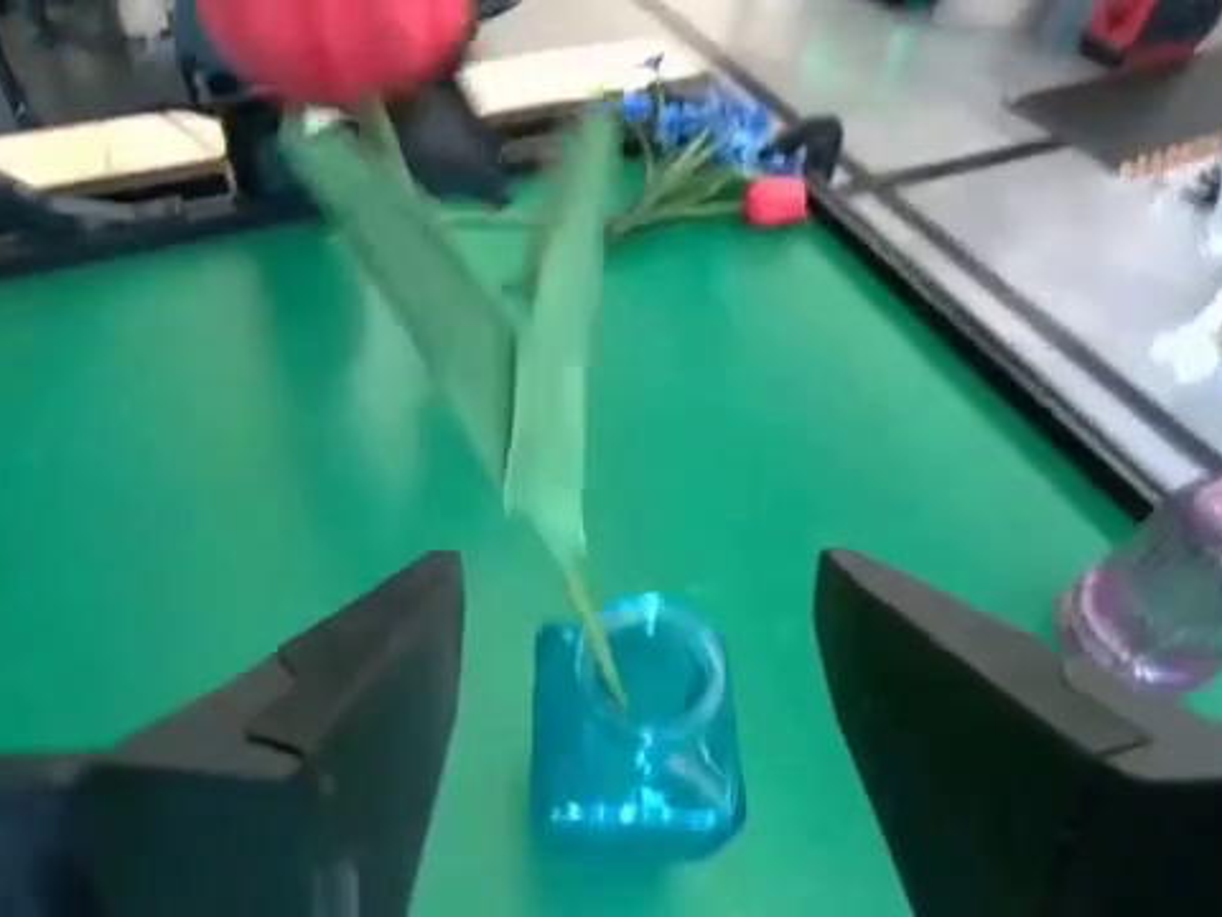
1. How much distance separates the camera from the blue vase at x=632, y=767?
0.251 m.
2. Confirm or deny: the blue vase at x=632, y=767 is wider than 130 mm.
No.
